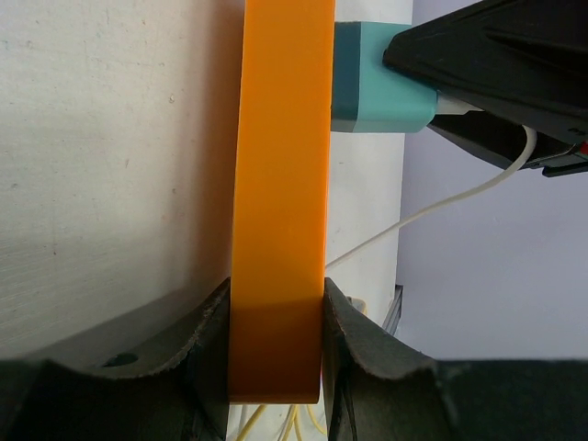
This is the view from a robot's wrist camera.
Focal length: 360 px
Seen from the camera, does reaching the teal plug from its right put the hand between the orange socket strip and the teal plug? No.
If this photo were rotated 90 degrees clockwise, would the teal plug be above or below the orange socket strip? Below.
